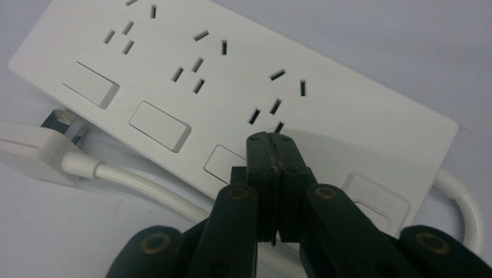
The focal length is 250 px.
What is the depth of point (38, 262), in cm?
14.0
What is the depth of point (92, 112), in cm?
12.5
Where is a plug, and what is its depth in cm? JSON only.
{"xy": [35, 146], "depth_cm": 11.4}
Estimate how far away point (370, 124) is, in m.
0.112
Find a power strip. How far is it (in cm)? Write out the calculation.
Pixel: (178, 74)
Opposite edges: (42, 16), (420, 201)
Size in pixels = sqrt((420 - 42)**2 + (201 - 16)**2) = 421 px
Physical size ~ 20.9 cm
Distance = focal length * physical size / size in pixels = 250 * 20.9 / 421 = 12.4 cm
